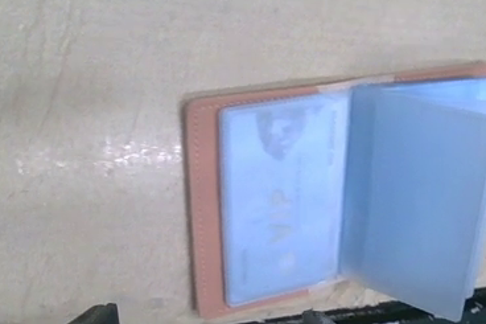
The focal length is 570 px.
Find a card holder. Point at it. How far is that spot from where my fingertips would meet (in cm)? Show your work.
Where the fingertips would meet: at (208, 319), depth ≈ 14.8 cm
Card holder: at (344, 168), depth ≈ 26.2 cm
Forward = object depth - fingertip depth = 26.2 - 14.8 = 11.4 cm
Right of the fingertips ≈ 5.7 cm
Down from the fingertips ≈ -5.1 cm
Total distance = sqrt(forward^2 + right^2 + down^2) = sqrt(11.4^2 + 5.7^2 + (-5.1)^2) = 13.7 cm
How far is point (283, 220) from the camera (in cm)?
26.1
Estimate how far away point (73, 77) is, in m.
0.20
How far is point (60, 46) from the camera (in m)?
0.20
